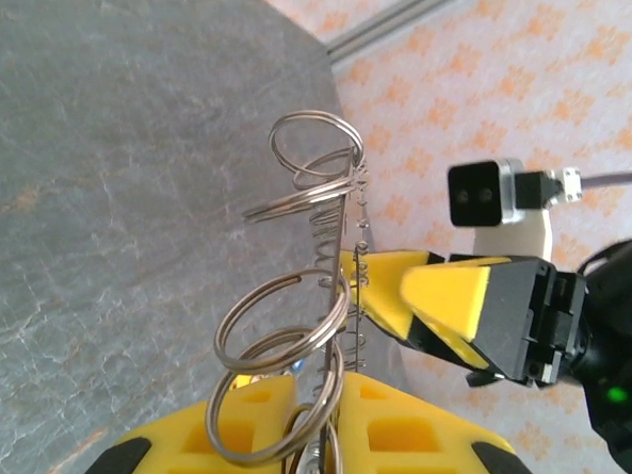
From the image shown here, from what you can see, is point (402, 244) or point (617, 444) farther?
point (402, 244)

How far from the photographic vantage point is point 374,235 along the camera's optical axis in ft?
2.669

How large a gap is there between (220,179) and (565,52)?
0.570m

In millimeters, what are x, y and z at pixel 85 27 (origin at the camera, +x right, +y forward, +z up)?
(-198, 353, 181)

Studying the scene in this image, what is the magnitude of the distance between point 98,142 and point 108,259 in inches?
3.86

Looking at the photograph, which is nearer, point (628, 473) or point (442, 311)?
point (442, 311)

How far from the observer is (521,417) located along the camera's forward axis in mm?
676

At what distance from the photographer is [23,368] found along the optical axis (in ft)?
0.825

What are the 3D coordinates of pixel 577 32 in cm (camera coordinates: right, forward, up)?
(39.5, 64.1, 30.9)

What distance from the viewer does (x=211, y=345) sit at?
0.380 metres

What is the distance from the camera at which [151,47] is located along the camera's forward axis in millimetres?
413

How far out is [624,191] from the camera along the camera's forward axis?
0.613 metres

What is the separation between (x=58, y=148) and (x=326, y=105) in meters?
0.502

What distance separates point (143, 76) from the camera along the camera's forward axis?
39.4 cm

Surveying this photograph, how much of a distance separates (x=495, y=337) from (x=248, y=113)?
42.2 cm

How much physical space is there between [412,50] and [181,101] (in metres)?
0.510

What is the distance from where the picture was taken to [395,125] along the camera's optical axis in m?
0.793

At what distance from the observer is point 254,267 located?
459mm

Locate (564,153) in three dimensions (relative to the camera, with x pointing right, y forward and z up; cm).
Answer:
(38.2, 65.2, 12.8)

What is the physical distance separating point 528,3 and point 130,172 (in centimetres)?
67.1

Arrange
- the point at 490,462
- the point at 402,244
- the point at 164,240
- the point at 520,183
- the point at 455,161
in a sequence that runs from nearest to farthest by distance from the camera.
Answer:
the point at 490,462
the point at 520,183
the point at 164,240
the point at 455,161
the point at 402,244

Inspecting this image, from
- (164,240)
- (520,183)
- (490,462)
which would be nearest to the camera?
(490,462)

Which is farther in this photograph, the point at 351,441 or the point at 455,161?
the point at 455,161
